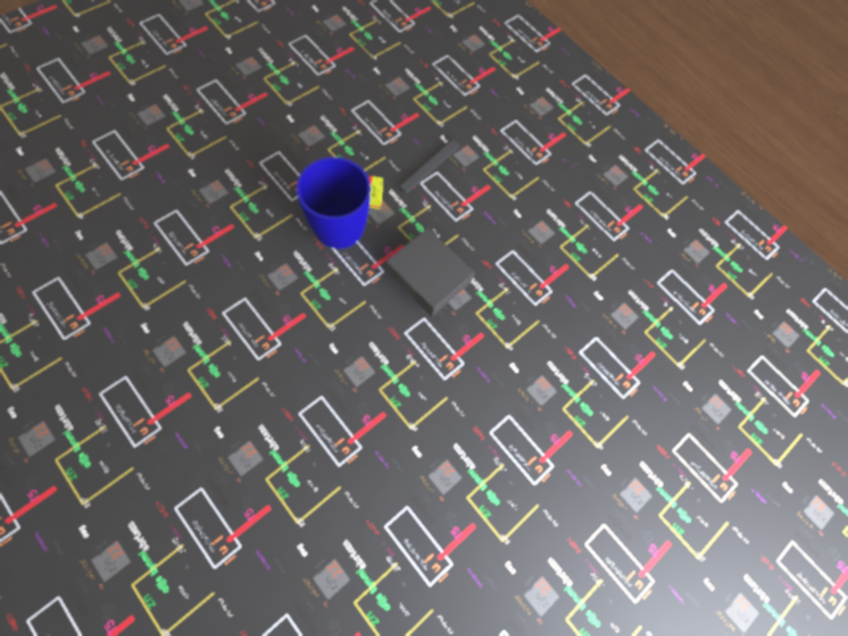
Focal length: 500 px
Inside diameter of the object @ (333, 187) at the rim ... 7.8 centimeters
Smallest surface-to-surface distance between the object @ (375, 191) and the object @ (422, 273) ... 7.3 centimeters
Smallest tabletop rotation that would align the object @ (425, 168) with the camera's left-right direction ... 49°
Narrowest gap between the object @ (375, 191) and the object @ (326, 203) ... 0.9 centimeters
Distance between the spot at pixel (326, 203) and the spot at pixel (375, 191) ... 6.9 centimeters
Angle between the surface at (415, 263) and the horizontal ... 0°
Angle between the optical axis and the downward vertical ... 21°
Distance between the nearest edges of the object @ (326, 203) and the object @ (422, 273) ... 5.1 centimeters
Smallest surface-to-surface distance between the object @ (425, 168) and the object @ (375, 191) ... 3.1 centimeters
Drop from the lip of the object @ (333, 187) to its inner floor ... 8.3 centimeters
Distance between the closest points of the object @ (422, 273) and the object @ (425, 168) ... 7.3 centimeters
